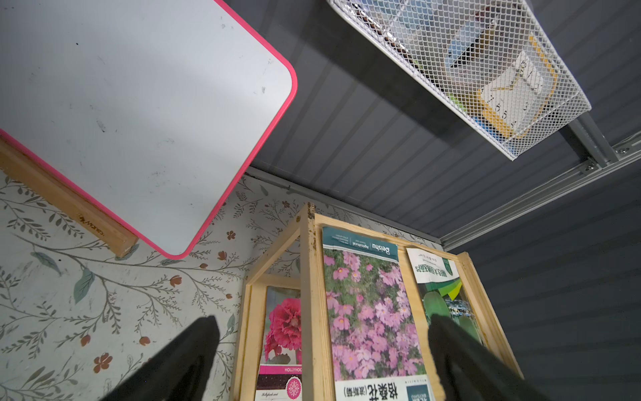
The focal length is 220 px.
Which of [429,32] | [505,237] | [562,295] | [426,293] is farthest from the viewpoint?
[505,237]

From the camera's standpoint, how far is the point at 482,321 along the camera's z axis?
1.039ft

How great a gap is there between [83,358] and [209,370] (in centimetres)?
27.9

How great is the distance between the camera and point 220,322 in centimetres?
33.6

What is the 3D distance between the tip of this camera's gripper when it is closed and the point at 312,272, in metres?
0.103

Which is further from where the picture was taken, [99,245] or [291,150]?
[291,150]

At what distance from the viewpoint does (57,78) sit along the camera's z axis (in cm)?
25.4

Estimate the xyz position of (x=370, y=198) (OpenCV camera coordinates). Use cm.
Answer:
(14.7, -0.3, 65.5)

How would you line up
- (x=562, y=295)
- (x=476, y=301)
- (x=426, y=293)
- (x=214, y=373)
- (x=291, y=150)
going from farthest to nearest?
(x=562, y=295) > (x=291, y=150) > (x=476, y=301) > (x=214, y=373) > (x=426, y=293)

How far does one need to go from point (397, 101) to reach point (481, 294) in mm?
338

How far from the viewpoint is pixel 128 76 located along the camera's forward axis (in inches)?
9.85

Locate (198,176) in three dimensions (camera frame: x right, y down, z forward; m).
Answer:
(-0.148, -0.026, 0.274)

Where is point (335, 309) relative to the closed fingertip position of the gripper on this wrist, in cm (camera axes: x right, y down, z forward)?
(1.4, 4.0, 10.2)

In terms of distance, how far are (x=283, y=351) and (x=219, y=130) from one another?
1.007 feet

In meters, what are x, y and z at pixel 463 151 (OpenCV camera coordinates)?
(0.341, -0.107, 0.533)

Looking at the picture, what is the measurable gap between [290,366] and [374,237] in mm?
225

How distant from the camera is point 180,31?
235 millimetres

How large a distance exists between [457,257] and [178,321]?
431 mm

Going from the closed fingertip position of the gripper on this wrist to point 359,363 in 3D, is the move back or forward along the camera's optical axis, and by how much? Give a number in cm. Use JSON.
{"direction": "forward", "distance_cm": 8.6}

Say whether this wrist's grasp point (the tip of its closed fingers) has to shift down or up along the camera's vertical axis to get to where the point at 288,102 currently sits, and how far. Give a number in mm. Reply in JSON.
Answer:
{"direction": "up", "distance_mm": 151}

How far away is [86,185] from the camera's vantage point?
28.3cm

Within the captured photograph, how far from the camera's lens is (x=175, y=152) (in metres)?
0.269

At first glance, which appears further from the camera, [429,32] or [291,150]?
[291,150]

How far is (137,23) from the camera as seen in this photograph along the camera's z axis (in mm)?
236

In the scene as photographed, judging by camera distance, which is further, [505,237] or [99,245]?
[505,237]

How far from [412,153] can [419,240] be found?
32.4 cm

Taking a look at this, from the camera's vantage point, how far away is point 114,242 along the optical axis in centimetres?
27.4
